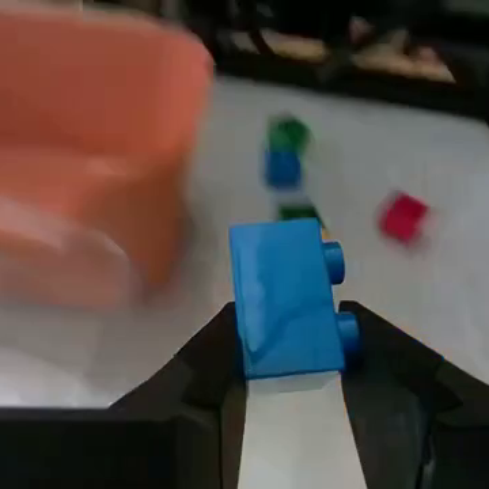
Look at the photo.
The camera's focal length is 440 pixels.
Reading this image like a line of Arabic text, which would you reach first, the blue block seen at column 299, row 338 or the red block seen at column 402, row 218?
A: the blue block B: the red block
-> B
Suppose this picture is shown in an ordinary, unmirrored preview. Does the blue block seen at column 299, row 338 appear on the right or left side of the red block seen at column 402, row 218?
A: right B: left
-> B
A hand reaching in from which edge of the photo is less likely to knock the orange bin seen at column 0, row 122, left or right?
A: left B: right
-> B
